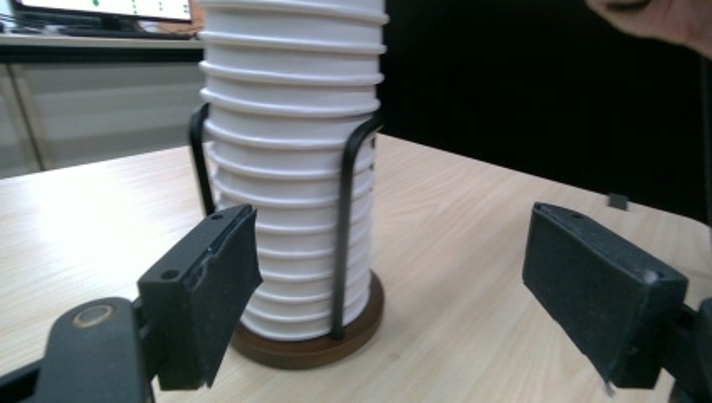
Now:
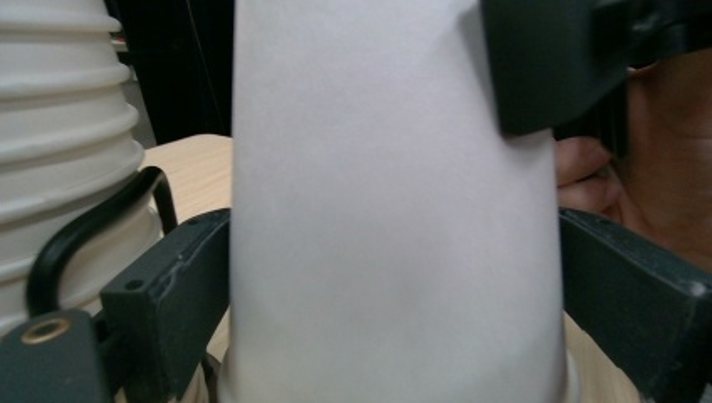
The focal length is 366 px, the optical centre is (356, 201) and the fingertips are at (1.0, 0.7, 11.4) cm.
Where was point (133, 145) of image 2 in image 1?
[373, 99]
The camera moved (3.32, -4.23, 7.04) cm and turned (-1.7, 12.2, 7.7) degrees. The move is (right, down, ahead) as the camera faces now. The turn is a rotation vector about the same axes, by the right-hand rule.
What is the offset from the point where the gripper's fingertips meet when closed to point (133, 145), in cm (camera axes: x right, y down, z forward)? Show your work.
Same point in image 1: (373, 99)
Lens distortion: small
Corrected for the turn = (373, 99) rotated by (1.7, -12.2, -7.7) degrees = (279, 89)
Shift in x = 279 − 133 = 146 px
Pixels from centre = 279 − 356 = -77 px
Depth = (focal length × move right − pixels from centre × move ahead) ÷ shift = (366 × 3.32 − (-77) × 7.04) ÷ 146 = (1215.12 − (-542.08)) ÷ 146 = 1757.2 ÷ 146 = 12.0 cm
Right of the camera = (x − centre x) × depth ÷ focal length = (133 − 356) × 12.0 ÷ 366 = -7.3 cm
Down from the camera = (y − centre y) × depth ÷ focal length = (145 − 201) × 12.0 ÷ 366 = -1.8 cm
From the fingertips = (right, down, depth) − fingertips = (-7.3, -1.8, 12.0) − (1.0, 0.7, 11.4) = (-8.3, -2.5, 0.6) cm
Is that point where the fingertips would close? no
